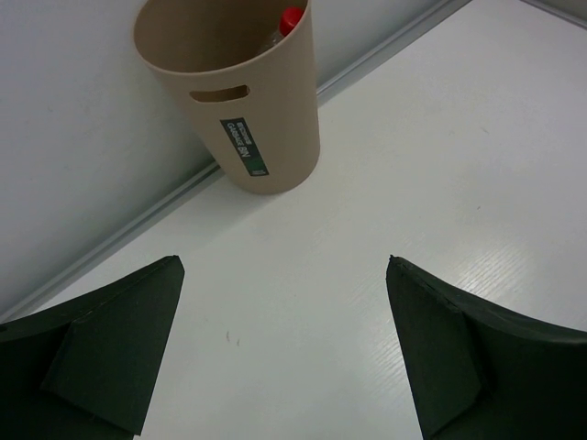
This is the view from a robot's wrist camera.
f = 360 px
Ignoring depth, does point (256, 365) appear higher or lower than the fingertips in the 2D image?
Lower.
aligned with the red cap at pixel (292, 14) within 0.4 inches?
No.
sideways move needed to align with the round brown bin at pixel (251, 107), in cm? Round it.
Left 4 centimeters.
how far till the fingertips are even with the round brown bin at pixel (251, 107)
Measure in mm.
248 millimeters.
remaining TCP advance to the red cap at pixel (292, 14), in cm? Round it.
34 centimeters.
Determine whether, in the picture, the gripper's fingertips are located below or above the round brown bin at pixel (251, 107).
Below.
